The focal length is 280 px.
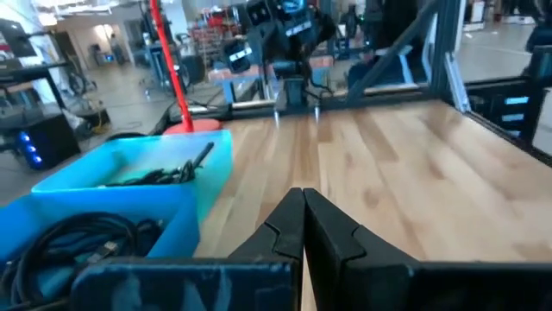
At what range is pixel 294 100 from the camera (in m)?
0.746

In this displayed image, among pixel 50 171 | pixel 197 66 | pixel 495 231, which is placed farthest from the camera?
pixel 197 66

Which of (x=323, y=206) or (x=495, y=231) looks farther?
(x=495, y=231)

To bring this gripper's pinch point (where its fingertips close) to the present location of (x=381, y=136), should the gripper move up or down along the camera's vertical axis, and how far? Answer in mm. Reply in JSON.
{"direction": "up", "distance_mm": 62}

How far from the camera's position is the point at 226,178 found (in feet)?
1.589

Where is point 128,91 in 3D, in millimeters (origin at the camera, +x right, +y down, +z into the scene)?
(-2761, -1233, 5113)

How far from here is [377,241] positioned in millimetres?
66

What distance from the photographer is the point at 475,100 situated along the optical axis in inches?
27.76

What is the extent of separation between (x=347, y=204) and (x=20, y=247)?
440mm

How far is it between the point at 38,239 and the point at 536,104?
0.999 meters

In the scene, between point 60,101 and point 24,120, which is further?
point 60,101

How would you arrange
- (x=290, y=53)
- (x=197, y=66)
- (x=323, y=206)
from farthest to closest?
(x=197, y=66) > (x=290, y=53) > (x=323, y=206)

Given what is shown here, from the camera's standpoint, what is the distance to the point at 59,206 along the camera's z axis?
1.246 feet

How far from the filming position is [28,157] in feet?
10.370

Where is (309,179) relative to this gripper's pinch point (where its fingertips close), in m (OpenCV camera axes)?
(0.040, 0.015, 0.343)

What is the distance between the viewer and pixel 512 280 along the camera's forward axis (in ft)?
0.115

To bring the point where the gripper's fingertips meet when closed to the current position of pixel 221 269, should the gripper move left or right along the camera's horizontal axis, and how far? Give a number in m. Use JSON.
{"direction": "left", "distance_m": 0.017}

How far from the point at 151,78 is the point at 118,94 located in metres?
0.915

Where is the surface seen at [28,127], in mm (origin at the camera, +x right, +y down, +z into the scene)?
(-2719, -335, 3017)

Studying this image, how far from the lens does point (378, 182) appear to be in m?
0.414

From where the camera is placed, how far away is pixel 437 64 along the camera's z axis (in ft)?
2.235

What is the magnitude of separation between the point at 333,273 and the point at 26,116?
174.71 inches

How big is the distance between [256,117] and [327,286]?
2.401ft

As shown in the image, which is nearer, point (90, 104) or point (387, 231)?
point (387, 231)

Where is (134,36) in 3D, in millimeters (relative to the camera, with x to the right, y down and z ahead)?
(-2664, -2246, 5129)

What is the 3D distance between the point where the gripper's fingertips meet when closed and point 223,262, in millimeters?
75

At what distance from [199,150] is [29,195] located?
0.253 m
